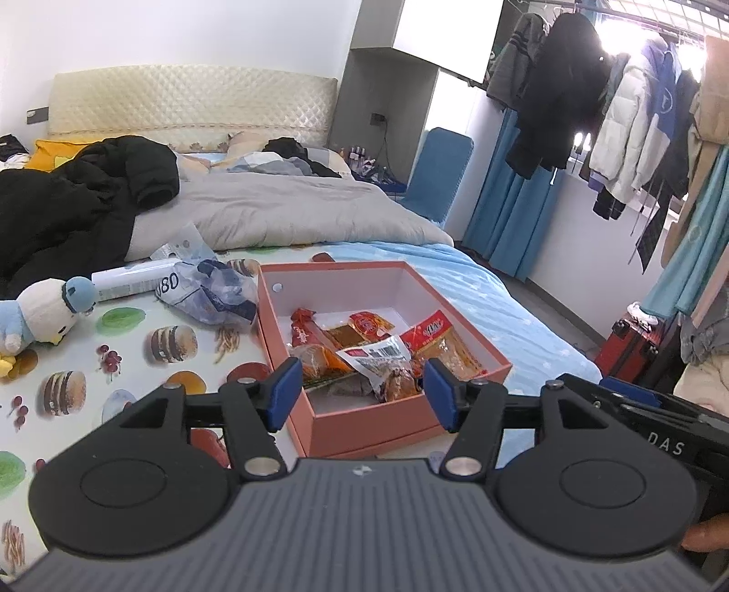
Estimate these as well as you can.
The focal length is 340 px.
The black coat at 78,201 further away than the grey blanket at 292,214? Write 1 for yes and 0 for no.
0
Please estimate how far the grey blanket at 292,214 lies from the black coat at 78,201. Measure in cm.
About 57.7 centimeters.
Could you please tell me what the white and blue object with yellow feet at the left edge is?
A plush toy
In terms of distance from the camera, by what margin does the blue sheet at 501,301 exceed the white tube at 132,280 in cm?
About 34.7 centimeters.
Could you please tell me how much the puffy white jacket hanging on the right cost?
I can't tell its price from a photo
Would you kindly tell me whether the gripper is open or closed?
The gripper is open, with its two black fingers spread wide apart.
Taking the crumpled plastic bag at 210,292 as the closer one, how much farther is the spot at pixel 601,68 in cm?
About 50.5 centimeters.
